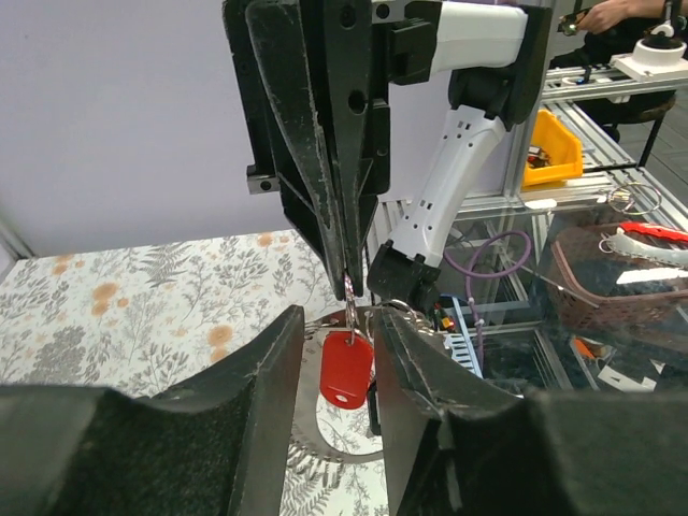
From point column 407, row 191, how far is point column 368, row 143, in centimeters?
Roughly 66.1 cm.
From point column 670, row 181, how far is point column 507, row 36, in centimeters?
Roughly 242.5 cm.
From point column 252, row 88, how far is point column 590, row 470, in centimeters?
Roughly 19.7 cm.
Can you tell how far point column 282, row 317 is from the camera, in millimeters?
Estimated at 128 mm.
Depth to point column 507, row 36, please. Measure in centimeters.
Around 42.2 cm.
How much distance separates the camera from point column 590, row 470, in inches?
Approximately 1.2 in.
